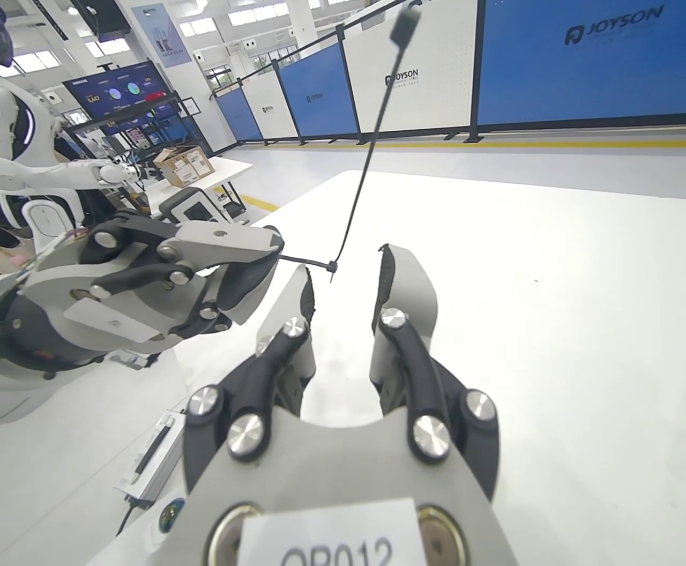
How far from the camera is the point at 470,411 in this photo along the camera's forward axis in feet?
0.20

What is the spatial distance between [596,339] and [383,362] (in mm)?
251

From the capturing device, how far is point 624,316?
0.746 feet

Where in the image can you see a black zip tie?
[367, 162]

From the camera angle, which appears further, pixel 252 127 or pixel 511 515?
pixel 252 127

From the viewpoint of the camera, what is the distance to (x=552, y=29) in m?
1.36

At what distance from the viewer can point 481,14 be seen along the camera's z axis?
59.67 inches

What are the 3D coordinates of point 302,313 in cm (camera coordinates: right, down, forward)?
(-2.3, 1.9, 9.6)

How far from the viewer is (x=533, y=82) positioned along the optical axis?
5.122ft

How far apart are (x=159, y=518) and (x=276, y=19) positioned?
587.2cm

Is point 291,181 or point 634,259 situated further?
point 291,181

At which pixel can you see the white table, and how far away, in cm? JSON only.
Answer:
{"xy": [536, 240], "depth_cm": 31.9}

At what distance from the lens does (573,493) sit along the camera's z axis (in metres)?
0.16

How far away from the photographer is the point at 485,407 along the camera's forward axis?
6.3 cm

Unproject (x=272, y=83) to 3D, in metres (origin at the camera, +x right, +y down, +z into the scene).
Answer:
(-1.127, -2.330, 3.065)

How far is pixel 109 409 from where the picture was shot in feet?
3.41

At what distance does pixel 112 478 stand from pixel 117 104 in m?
3.62

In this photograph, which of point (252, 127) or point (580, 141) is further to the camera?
point (252, 127)

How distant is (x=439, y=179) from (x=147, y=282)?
0.50 metres

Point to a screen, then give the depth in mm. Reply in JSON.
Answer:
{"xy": [122, 92], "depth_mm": 2656}
